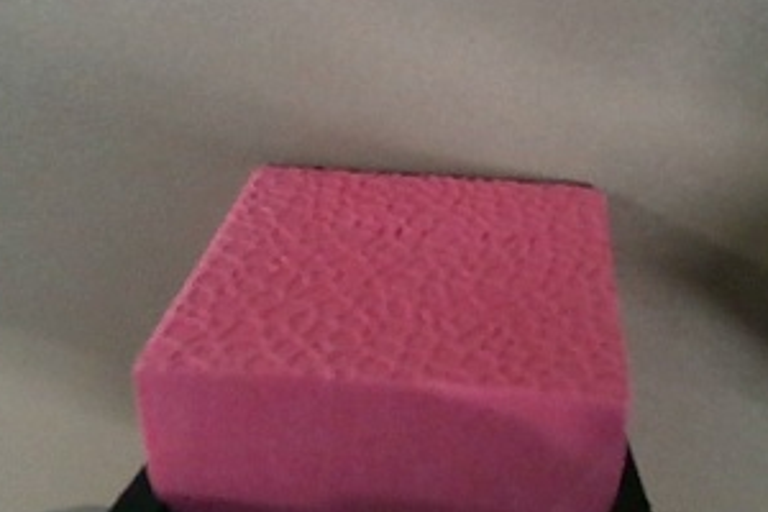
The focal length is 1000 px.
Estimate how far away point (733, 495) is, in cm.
19.1
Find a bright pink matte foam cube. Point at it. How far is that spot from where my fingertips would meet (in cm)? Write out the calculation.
Where the fingertips would meet: pixel (398, 491), depth ≈ 16.4 cm
Bright pink matte foam cube: pixel (382, 385), depth ≈ 12.0 cm
Ahead = object depth - fingertip depth = 12.0 - 16.4 = -4.4 cm
Right of the fingertips ≈ 0.1 cm
Down from the fingertips ≈ -3.0 cm
Total distance = sqrt(ahead^2 + right^2 + down^2) = sqrt((-4.4)^2 + 0.1^2 + (-3.0)^2) = 5.3 cm
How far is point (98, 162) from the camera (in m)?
0.177
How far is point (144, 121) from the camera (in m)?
0.174
